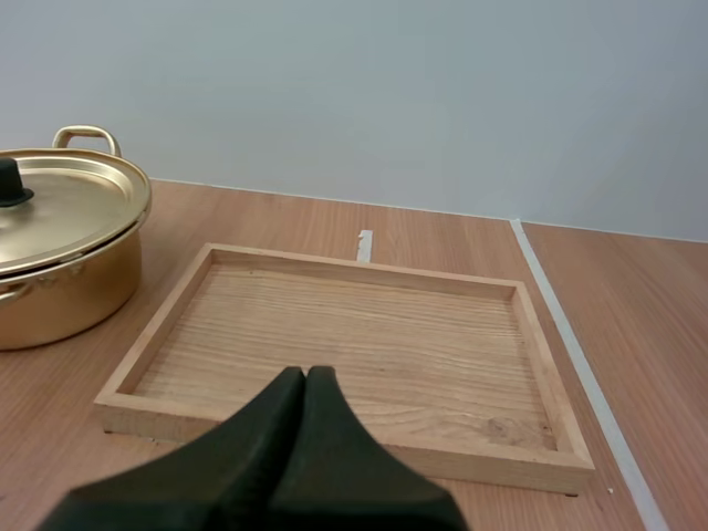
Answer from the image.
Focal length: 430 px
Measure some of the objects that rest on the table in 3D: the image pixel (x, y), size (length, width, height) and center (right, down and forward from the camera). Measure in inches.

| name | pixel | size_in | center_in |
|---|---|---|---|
| wooden tray | [456, 375] | [10.1, 6.2, 1.0] | [0.0, 2.1, 11.2] |

